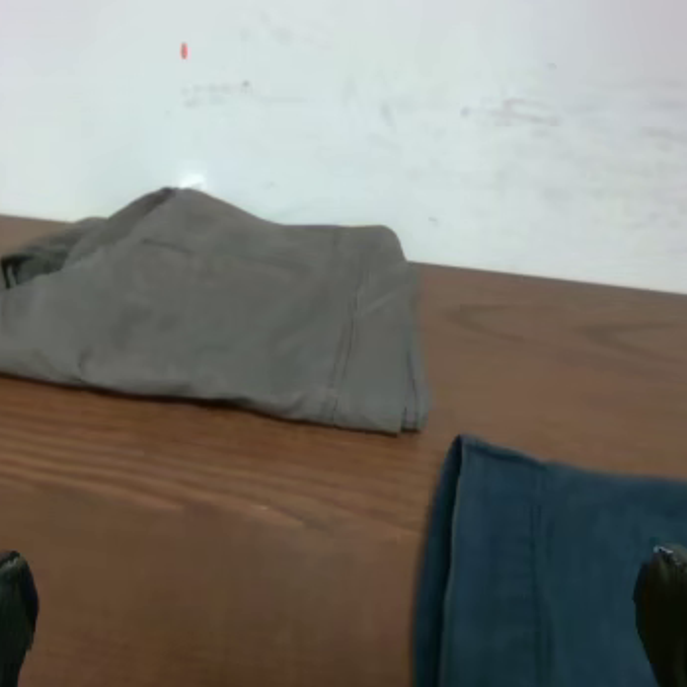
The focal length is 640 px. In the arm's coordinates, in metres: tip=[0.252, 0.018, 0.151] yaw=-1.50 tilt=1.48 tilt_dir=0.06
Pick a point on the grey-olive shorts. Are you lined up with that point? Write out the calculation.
Grey-olive shorts: at (198, 305)
Where the gripper would land if it went straight down: below the picture
Error right in the picture ≈ -0.082 m
Error up in the picture ≈ 0.326 m
Picture right, in the arm's axes = (cos(yaw), sin(yaw)) = (cos(-1.50), sin(-1.50)) = (0.071, -0.997)
Picture up, in the arm's axes = (-sin(yaw), cos(yaw)) = (0.997, 0.071)
Move = error right × picture right + error up × picture up = -0.082 × (0.071, -0.997) + 0.326 × (0.997, 0.071) = (0.319, 0.105) m
Target = tip + move = (0.252, 0.018) + (0.319, 0.105) = (0.571, 0.123) m
Length of the move = √(0.319² + 0.105²) = 0.336 m
Lined up (within 0.02 m)? 0.336 ≥ 0.02, so no
